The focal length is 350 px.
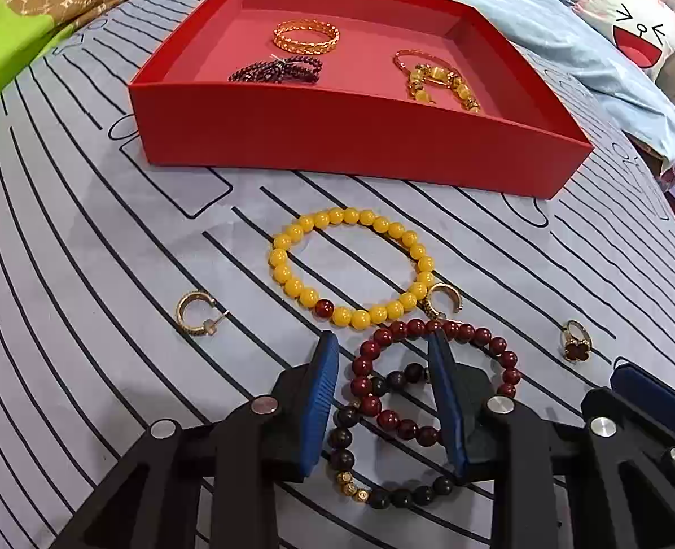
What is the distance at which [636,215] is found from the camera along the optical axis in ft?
0.682

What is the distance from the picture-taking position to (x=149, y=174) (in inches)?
6.05

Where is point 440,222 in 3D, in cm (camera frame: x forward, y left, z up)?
(16.7, -5.1, 2.6)

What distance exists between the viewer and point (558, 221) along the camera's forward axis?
183 mm

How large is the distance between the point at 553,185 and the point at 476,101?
9.3 cm

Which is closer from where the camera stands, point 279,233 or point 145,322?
point 145,322

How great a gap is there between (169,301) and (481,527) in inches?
5.93

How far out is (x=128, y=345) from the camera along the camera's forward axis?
117 millimetres

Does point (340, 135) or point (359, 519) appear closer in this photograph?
point (359, 519)

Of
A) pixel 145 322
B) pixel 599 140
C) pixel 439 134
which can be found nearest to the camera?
pixel 145 322

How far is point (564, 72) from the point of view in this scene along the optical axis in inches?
14.14

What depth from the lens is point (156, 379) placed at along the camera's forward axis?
113 millimetres

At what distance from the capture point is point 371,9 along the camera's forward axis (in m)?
0.270

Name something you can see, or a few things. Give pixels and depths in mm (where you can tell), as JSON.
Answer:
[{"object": "red tray", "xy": [358, 152], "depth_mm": 154}, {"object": "dark red bead bracelet", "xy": [494, 351]}, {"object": "gold bangle", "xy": [307, 34]}, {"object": "darker bead bracelet", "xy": [341, 439]}, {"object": "yellow bead bracelet", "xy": [290, 243]}]

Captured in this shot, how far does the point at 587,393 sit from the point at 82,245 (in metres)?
0.227

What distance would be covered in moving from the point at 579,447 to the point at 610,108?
663 mm

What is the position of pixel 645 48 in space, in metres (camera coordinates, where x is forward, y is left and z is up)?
(0.575, -0.940, 0.698)

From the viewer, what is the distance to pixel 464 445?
68 mm
